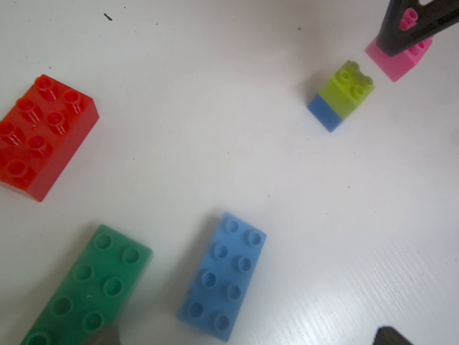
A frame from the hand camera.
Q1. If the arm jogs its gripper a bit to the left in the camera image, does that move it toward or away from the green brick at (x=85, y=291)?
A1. toward

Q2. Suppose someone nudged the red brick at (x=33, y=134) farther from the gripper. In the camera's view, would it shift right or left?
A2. left

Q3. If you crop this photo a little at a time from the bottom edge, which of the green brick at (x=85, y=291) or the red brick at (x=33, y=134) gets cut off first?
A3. the green brick

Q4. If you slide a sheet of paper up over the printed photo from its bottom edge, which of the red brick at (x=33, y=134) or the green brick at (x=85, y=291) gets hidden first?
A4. the green brick

